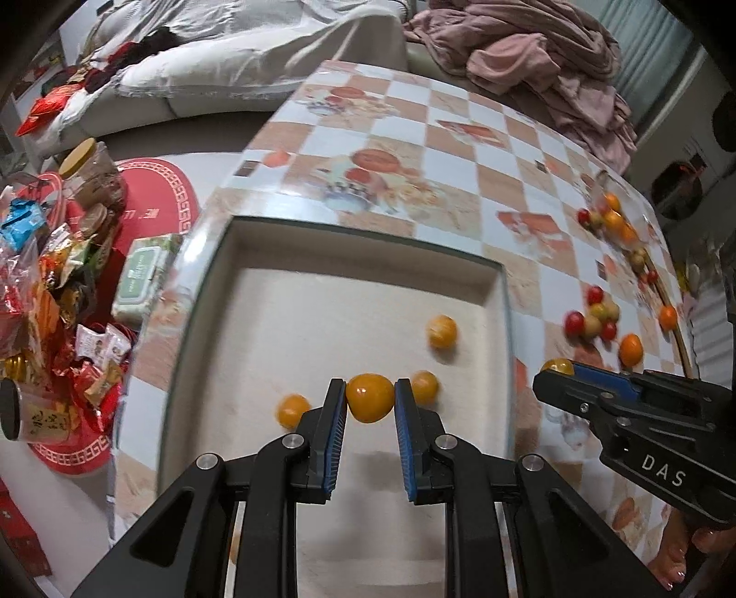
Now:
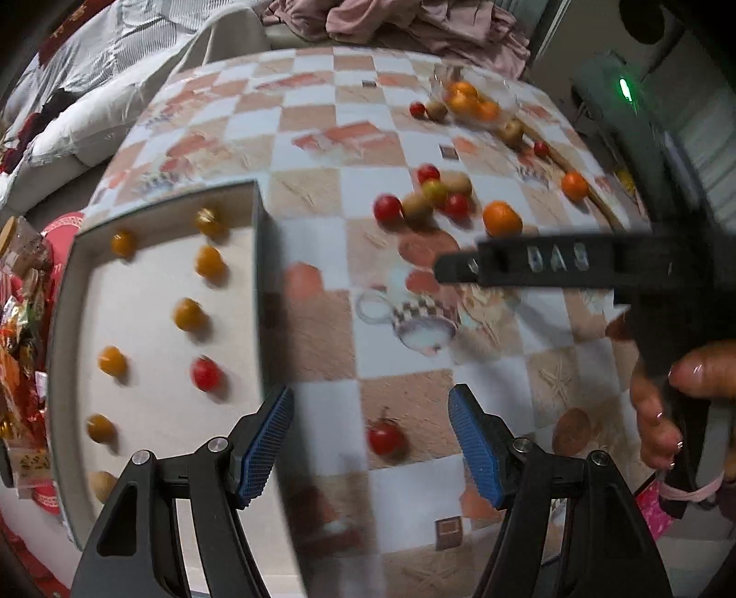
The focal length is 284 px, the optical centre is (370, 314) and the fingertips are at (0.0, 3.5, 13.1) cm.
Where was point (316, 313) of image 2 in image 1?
[520, 407]
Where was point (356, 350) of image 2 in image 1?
[538, 441]
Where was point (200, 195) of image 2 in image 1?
[429, 248]
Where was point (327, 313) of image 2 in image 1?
[527, 408]
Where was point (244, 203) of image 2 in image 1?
[477, 278]
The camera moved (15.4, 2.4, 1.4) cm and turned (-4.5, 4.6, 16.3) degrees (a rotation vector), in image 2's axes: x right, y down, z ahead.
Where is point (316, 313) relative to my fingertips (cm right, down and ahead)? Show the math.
In image 1: (520, 407)
Lens distortion: too large to triangulate
Depth ≈ 19.5 cm
Right of the camera = (x - centre x) × depth / focal length = (316 - 370) × 19.5 / 284 = -3.7 cm
Down from the camera = (y - centre y) × depth / focal length = (313 - 314) × 19.5 / 284 = -0.1 cm
Offset = (right, down, depth) - fingertips = (-3.7, -0.1, 19.5) - (0.0, 3.5, 13.1) = (-3.7, -3.6, 6.4) cm
Between the fingers? no
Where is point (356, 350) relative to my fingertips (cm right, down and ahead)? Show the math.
In image 1: (538, 441)
Lens distortion: too large to triangulate
Depth ≈ 19.1 cm
Right of the camera = (x - centre x) × depth / focal length = (356 - 370) × 19.1 / 284 = -0.9 cm
Down from the camera = (y - centre y) × depth / focal length = (350 - 314) × 19.1 / 284 = 2.4 cm
Offset = (right, down, depth) - fingertips = (-0.9, 2.4, 19.1) - (0.0, 3.5, 13.1) = (-0.9, -1.1, 6.0) cm
Between the fingers? no
